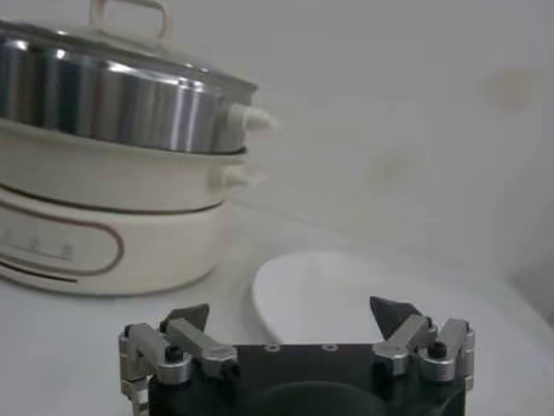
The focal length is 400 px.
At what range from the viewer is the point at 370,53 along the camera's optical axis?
2.330 ft

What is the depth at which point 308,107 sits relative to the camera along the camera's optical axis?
0.743m

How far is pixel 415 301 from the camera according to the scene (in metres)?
0.512

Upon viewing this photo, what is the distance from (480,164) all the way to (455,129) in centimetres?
7.7

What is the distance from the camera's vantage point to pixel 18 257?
0.341 m

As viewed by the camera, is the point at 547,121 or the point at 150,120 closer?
the point at 150,120

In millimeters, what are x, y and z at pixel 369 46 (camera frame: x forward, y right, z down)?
(709, 163, -284)

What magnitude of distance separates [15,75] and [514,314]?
0.654 m

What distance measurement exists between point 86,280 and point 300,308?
0.212 metres

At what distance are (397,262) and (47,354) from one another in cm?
53.2

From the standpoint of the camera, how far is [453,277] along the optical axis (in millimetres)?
667

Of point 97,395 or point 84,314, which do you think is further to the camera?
point 84,314

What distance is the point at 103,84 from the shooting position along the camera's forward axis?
30.8 cm

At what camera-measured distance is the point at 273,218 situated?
74.4 cm

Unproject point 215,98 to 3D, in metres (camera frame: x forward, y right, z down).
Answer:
(0.368, -0.057, -0.100)

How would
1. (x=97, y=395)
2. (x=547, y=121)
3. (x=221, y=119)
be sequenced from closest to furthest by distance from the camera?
(x=97, y=395) < (x=221, y=119) < (x=547, y=121)

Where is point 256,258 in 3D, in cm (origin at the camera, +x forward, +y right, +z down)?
(54.8, -2.8, 7.0)

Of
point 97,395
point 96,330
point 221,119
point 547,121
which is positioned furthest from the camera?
point 547,121

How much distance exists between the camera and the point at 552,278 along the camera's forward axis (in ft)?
2.355

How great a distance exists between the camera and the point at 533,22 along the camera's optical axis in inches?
25.77

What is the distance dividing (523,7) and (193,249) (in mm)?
658

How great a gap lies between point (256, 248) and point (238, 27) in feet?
1.384

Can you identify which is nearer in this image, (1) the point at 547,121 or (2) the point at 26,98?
(2) the point at 26,98
